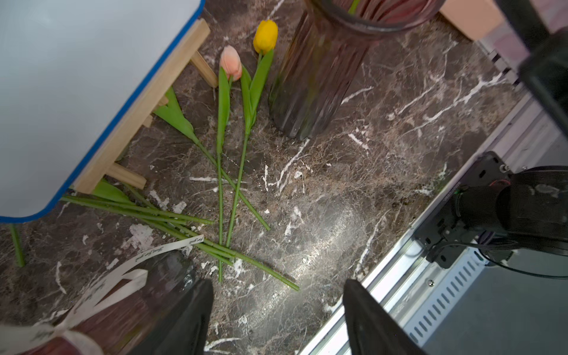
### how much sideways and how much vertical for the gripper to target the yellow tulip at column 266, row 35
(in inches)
left: 0.7; up: 5.2

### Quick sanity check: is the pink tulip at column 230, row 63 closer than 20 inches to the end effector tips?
Yes.

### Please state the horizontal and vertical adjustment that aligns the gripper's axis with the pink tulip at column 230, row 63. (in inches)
left: 2.7; up: 3.8

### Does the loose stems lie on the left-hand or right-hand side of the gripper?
left

